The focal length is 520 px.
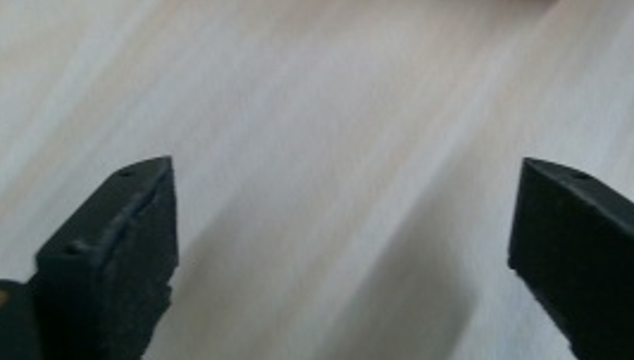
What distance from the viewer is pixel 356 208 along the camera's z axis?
123mm

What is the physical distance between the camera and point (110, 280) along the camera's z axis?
67mm

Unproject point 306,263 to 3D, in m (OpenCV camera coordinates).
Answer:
(-0.003, 0.019, 0.117)

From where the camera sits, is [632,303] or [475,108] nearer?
[632,303]

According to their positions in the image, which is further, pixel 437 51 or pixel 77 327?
pixel 437 51

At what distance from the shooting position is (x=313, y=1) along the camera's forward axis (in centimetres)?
14.1

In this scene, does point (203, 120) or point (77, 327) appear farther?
point (203, 120)

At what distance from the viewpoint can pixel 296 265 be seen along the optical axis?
11.7cm

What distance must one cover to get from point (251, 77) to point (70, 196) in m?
0.052

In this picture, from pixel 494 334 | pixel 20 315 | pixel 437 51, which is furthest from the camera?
pixel 437 51

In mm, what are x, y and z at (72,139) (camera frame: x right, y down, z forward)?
(-59, -10, 122)

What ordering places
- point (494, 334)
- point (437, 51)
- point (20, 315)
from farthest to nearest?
point (437, 51)
point (494, 334)
point (20, 315)

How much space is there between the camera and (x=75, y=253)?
0.213 ft

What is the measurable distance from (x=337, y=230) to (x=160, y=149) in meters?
0.046

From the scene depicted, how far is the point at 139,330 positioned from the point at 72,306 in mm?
15

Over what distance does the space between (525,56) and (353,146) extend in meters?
0.055

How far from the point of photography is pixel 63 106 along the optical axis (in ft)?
0.408

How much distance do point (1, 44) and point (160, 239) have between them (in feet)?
0.272

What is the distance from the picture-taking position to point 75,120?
124 millimetres

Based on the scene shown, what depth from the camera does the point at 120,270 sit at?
7.0 cm

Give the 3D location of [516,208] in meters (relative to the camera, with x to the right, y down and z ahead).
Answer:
(0.037, 0.005, 0.097)

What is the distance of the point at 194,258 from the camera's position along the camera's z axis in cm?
11.6

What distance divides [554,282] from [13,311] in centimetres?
7.9
